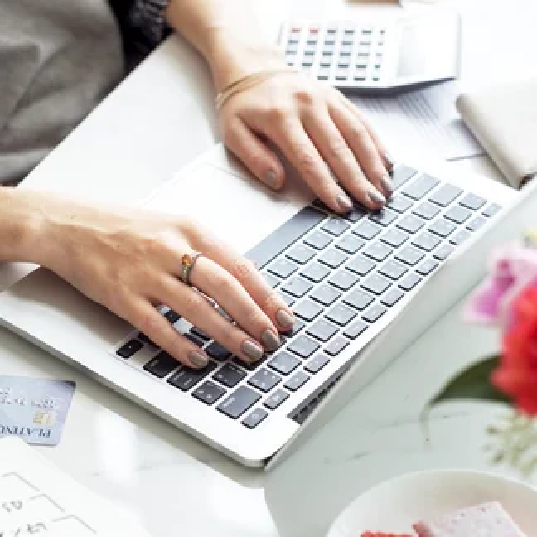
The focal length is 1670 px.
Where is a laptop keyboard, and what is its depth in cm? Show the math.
Location: (325, 292)
Edge pixels: (189, 395), (461, 189)
Size in pixels = √((461 - 189)² + (395 - 189)²) = 341 px
Actual size ≈ 21.4 cm
Depth = focal length · actual size / size in pixels = 1670 · 21.4 / 341 = 104.8 cm
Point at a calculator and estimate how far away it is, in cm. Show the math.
Location: (377, 50)
Edge pixels: (285, 52), (459, 48)
Size in pixels = √((459 - 285)² + (52 - 48)²) = 174 px
Actual size ≈ 12.8 cm
Depth = focal length · actual size / size in pixels = 1670 · 12.8 / 174 = 122.9 cm
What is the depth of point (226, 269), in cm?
101.6
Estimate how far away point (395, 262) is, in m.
1.06
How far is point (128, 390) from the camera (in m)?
0.98
